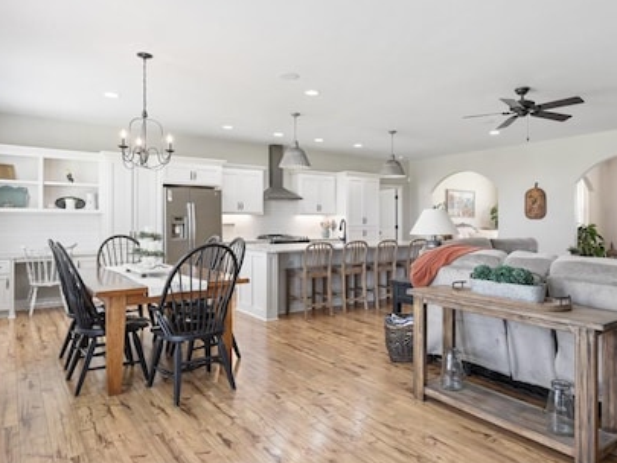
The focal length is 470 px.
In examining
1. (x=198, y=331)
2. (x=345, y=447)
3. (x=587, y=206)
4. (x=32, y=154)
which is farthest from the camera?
(x=587, y=206)

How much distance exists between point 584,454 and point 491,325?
1.06m

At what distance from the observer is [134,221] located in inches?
271

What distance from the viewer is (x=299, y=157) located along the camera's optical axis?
5921mm

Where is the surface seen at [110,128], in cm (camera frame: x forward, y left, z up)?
(719, 288, 151)

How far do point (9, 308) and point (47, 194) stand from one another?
167 centimetres

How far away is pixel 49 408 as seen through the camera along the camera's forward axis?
304 centimetres

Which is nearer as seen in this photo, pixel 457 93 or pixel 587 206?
pixel 457 93

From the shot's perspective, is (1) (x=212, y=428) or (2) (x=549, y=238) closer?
(1) (x=212, y=428)

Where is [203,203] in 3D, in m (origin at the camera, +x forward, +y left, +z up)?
(7.34, 1.58, 0.43)

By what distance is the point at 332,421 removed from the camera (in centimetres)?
271

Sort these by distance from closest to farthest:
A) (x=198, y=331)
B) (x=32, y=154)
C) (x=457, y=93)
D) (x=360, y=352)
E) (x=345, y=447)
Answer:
1. (x=345, y=447)
2. (x=198, y=331)
3. (x=360, y=352)
4. (x=457, y=93)
5. (x=32, y=154)

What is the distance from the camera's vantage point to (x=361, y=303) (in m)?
6.48

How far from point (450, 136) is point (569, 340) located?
550cm

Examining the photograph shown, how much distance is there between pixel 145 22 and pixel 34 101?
3129mm

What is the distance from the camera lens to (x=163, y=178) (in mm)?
7066

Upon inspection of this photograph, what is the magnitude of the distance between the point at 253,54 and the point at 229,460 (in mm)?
3120

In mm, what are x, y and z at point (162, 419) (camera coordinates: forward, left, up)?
(2816, 845, -1104)

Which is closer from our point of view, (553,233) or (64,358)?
(64,358)

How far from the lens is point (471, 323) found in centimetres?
315

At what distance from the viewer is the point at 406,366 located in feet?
11.9

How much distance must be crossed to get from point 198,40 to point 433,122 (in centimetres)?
384

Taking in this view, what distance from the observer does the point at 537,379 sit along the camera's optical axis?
109 inches
